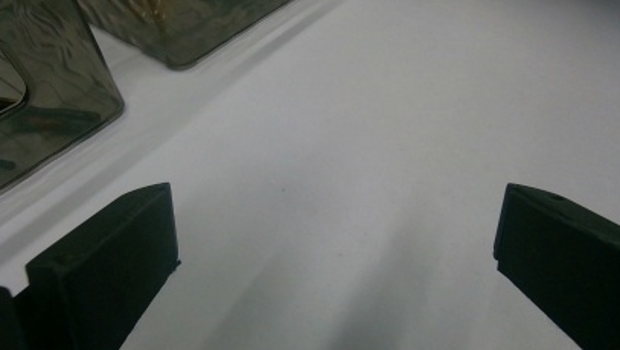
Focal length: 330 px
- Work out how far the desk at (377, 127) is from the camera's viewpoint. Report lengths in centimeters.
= 18
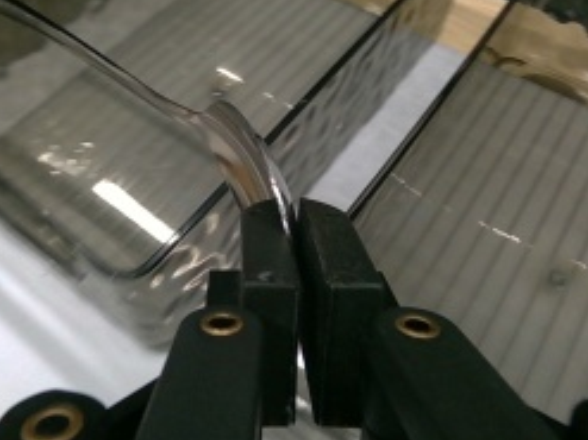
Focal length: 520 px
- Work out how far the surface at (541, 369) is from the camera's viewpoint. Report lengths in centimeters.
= 22
